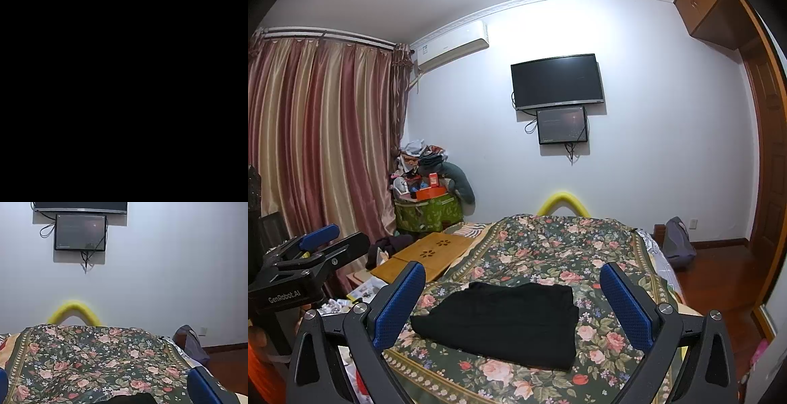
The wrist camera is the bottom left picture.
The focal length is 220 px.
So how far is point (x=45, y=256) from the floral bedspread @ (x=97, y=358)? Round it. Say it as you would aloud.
Four feet
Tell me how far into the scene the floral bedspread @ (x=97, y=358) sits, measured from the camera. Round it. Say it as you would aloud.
Three feet
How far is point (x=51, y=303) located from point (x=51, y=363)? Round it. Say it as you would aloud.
Three feet
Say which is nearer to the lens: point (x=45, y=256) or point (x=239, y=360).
Point (x=45, y=256)
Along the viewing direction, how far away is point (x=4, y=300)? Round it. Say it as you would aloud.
Five feet
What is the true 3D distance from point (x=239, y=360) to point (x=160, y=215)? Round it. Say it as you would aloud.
Five feet
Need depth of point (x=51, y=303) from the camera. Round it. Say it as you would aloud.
Six feet
